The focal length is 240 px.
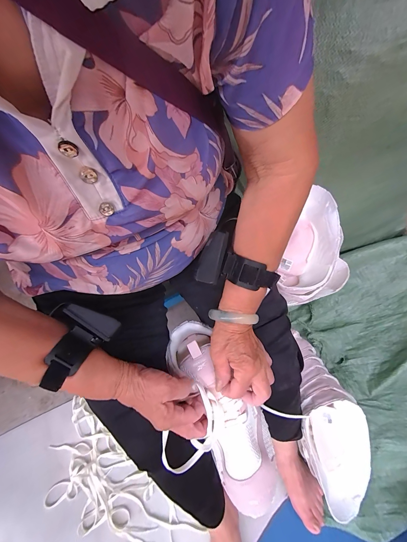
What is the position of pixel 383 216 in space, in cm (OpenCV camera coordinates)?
(48.0, -14.6, 63.0)

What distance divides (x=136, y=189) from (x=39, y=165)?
7.0 centimetres

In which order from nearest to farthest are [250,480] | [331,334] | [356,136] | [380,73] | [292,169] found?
[292,169] < [250,480] < [380,73] < [356,136] < [331,334]

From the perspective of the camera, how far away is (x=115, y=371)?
0.278m

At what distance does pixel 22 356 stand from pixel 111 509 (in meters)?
0.553

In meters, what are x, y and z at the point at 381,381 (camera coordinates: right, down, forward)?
(0.480, 0.297, 0.635)

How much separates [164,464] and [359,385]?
1.925 ft

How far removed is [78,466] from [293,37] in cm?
83.1

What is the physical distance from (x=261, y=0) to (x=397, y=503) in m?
0.923

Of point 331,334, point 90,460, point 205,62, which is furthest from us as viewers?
point 331,334

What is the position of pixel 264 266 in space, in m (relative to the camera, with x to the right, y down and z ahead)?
(0.073, -0.005, 0.285)

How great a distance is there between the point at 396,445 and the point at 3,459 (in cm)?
97.8

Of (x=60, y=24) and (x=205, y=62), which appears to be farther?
(x=205, y=62)

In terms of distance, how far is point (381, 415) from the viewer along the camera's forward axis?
0.607 m

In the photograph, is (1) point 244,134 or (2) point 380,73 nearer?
(1) point 244,134

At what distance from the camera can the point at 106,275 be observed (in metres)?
0.297

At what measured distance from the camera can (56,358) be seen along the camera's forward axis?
0.254 m

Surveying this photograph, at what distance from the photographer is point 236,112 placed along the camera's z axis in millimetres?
206

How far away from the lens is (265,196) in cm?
26.3

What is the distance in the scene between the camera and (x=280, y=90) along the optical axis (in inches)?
7.39

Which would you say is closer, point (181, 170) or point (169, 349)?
point (181, 170)

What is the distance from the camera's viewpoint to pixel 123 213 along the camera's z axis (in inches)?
8.60

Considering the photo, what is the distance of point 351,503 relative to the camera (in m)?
0.484
